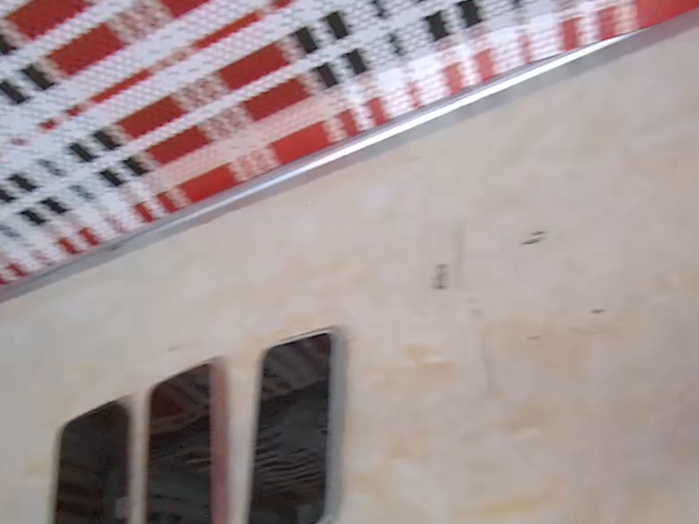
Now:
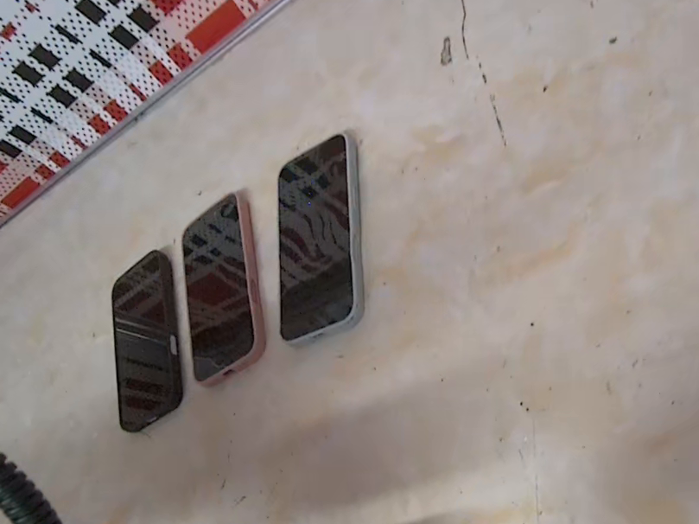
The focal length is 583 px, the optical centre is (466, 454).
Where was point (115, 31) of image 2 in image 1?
[102, 172]
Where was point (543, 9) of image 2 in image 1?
[534, 262]
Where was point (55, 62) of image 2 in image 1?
[32, 189]
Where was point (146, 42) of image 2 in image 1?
[133, 185]
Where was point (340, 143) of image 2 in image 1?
[326, 338]
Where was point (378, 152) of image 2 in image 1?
[366, 357]
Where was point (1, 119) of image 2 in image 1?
out of view
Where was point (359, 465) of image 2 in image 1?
out of view
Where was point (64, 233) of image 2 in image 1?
[10, 352]
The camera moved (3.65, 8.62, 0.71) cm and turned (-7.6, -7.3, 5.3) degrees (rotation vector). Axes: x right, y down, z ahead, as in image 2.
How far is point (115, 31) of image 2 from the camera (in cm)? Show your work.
In image 1: (102, 172)
Lens distortion: small, but non-square pixels can throw off triangulation
Estimated depth ≈ 59.3 cm
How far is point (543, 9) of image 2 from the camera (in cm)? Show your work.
In image 1: (534, 262)
Lens distortion: small, but non-square pixels can throw off triangulation
Estimated depth ≈ 38.7 cm
